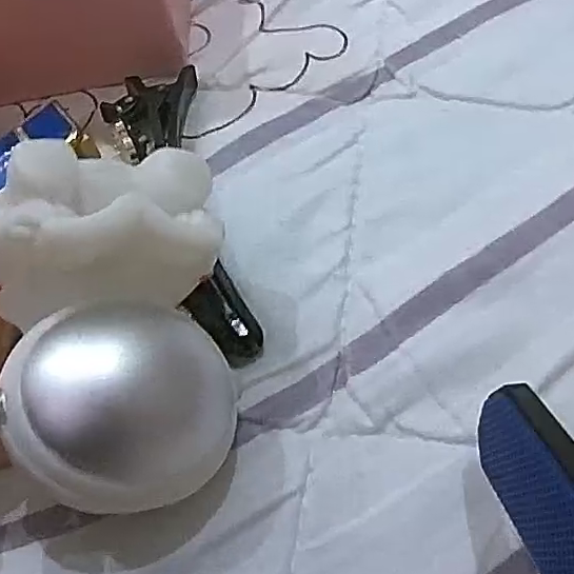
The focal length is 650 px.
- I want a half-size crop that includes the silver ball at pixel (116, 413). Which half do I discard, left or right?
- Right
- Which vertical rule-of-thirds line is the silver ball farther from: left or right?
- Right
